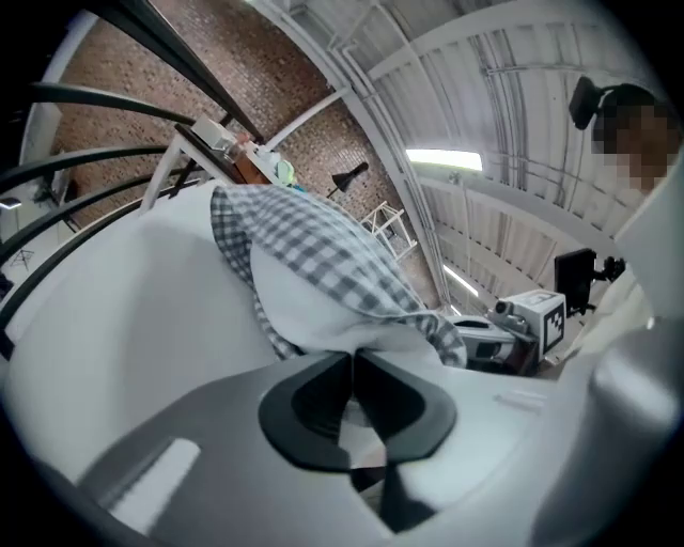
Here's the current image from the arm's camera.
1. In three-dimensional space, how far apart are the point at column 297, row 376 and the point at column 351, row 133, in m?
Approximately 3.309 metres.
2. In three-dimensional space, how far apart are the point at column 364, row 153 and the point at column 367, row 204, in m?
Approximately 1.001 metres.
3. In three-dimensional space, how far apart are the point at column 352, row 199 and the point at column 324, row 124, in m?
Approximately 1.430 metres.
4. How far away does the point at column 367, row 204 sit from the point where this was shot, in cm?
About 319.2 centimetres.
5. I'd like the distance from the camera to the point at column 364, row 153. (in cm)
The point at column 364, row 153 sits about 259.5 centimetres away.
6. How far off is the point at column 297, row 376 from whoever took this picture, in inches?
Close to 2.7 inches.
